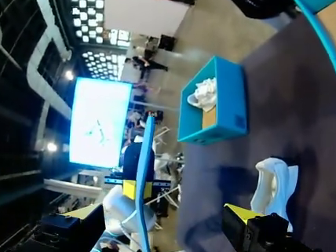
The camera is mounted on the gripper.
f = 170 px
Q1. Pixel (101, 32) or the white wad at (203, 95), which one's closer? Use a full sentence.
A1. Of the white wad at (203, 95) and pixel (101, 32), the camera is closer to the white wad at (203, 95).

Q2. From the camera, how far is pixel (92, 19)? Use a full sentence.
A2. The distance from the camera to pixel (92, 19) is 5.10 m.

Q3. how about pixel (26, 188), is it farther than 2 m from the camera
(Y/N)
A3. Y

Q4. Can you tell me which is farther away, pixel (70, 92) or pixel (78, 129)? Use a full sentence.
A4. Of the pair pixel (70, 92) and pixel (78, 129), the one farther out is pixel (70, 92).

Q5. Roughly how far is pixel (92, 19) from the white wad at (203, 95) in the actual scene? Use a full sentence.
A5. The direct distance between pixel (92, 19) and the white wad at (203, 95) works out to 6.83 m.

